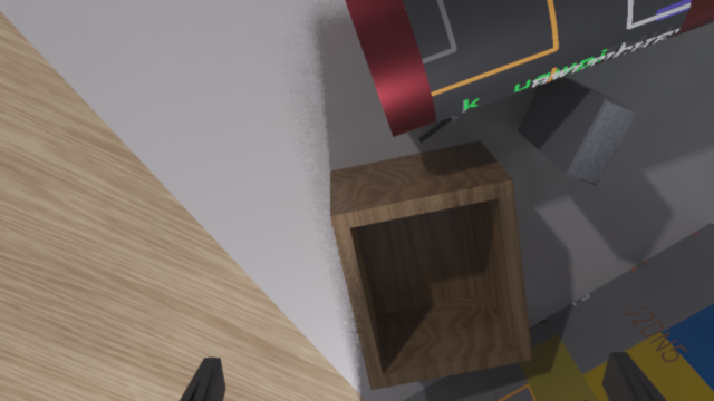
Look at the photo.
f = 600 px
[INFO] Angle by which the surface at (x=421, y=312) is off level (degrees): 89
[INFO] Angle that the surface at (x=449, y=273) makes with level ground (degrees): 0
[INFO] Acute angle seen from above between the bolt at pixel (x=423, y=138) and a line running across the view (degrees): 38
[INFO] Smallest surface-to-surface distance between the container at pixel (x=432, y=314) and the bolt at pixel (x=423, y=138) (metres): 0.004
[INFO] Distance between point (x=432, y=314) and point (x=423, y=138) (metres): 0.077
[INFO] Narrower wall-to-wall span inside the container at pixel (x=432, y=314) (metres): 0.052
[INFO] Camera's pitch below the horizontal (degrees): 68
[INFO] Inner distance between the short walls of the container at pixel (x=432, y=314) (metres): 0.063
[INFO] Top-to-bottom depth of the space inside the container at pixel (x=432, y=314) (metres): 0.043
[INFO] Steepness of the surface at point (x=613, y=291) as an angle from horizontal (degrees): 90
